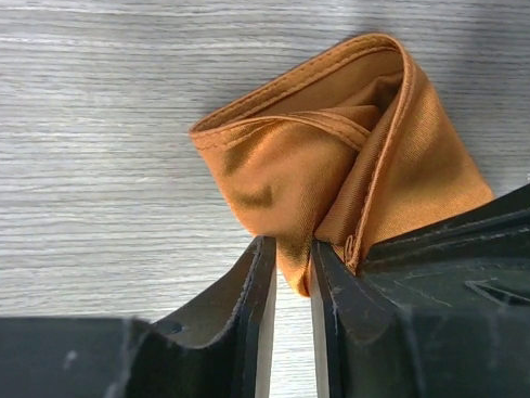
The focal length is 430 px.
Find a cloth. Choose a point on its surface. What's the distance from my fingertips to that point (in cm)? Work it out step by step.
Where the fingertips would meet: pixel (291, 248), depth: about 14.9 cm
Cloth: pixel (345, 153), depth: about 14.9 cm
Ahead = object depth - fingertip depth = 14.9 - 14.9 = 0.0 cm
Right of the fingertips: about 1.9 cm
Down from the fingertips: about -3.3 cm
Straight-line distance = sqrt(ahead^2 + right^2 + down^2) = sqrt(0.0^2 + 1.9^2 + (-3.3)^2) = 3.8 cm
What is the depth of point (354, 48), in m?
0.154
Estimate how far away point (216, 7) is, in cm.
14.5
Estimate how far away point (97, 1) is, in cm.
13.9
